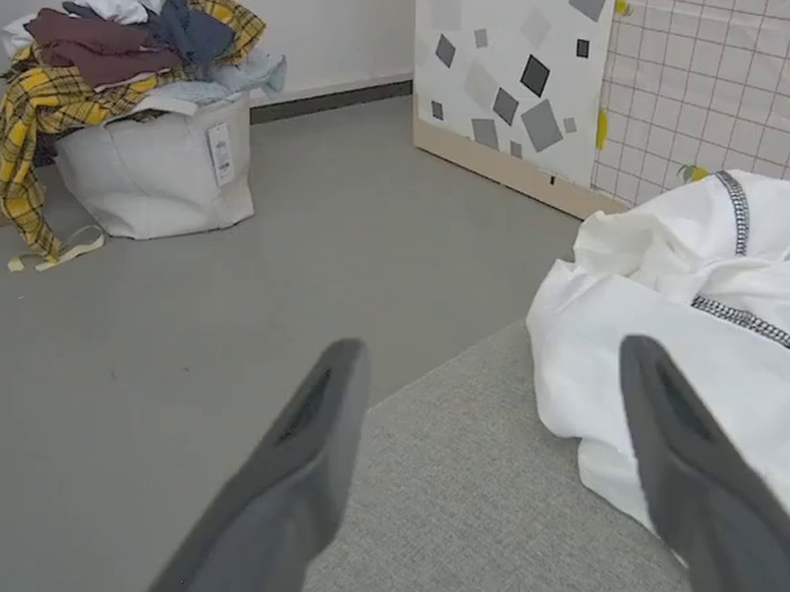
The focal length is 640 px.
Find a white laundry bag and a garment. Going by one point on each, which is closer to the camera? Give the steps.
White laundry bag: at (151, 170), depth ≈ 113.8 cm
Garment: at (111, 49), depth ≈ 100.9 cm
Comparison: 100.9 < 113.8
Closer: garment
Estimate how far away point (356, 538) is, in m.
0.270
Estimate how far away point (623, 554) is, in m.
0.258
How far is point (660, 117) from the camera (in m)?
1.132
